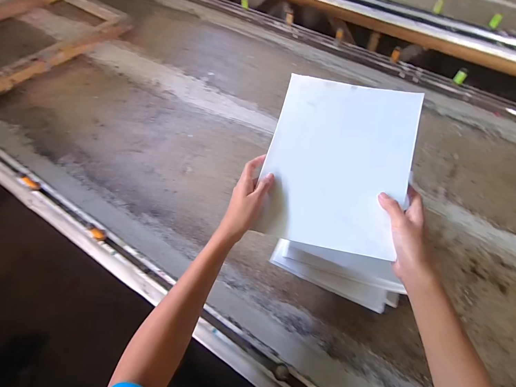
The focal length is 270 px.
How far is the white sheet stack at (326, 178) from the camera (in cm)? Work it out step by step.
Edges: (351, 84), (325, 248)
Real size ≈ 24.9 cm
Size in the image = sqrt((351 - 325)^2 + (248 - 84)^2) = 166 px
Distance from the camera = focal length * real size / size in the image = 270 * 24.9 / 166 = 40.5 cm
